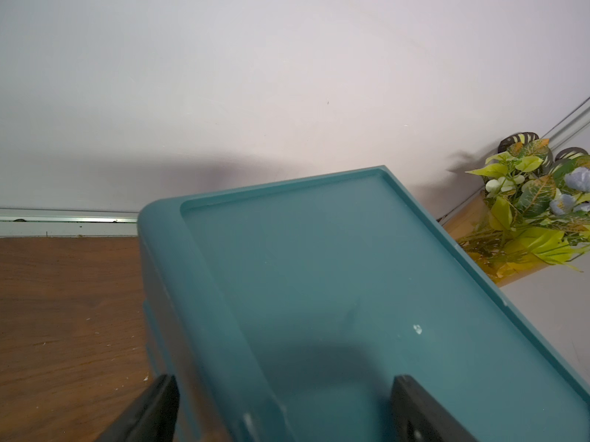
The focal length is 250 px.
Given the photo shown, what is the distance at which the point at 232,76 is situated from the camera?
0.837 feet

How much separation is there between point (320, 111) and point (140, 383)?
0.343 metres

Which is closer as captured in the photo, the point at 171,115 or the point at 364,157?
the point at 171,115

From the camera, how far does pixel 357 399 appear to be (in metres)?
0.095

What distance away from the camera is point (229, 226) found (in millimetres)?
120

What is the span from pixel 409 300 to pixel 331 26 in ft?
0.814

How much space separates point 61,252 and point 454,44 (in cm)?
51.0

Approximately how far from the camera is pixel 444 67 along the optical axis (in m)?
0.330

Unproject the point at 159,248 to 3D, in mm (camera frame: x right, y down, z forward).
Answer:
(-54, 10, 96)

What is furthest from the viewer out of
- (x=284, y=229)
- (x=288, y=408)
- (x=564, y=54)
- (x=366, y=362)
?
(x=564, y=54)

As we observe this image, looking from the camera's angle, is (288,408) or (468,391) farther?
(468,391)

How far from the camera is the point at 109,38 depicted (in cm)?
20.5

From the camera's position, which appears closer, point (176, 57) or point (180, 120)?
point (176, 57)

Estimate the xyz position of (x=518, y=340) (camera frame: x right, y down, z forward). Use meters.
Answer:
(0.137, 0.069, 0.152)

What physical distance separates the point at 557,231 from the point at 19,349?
691 millimetres

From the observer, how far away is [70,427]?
19.5 centimetres

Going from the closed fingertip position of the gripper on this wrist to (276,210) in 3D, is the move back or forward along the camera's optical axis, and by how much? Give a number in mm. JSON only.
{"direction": "forward", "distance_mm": 45}

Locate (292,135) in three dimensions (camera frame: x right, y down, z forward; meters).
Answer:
(-0.004, -0.104, 0.333)

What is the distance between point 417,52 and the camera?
30.2 centimetres

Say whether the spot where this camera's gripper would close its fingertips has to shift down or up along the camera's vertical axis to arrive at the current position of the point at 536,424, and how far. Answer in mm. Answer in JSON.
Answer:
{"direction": "down", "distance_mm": 38}

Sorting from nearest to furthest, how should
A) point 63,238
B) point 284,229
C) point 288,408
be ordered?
point 288,408 < point 284,229 < point 63,238

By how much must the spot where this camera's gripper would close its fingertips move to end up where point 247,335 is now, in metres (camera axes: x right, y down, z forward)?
(-0.017, -0.013, 0.003)

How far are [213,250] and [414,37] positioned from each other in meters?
0.318

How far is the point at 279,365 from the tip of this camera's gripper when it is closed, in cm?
0.5

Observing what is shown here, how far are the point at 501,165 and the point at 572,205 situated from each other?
0.109 m

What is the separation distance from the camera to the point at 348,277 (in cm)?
13.1

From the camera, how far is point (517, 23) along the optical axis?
31.7 centimetres
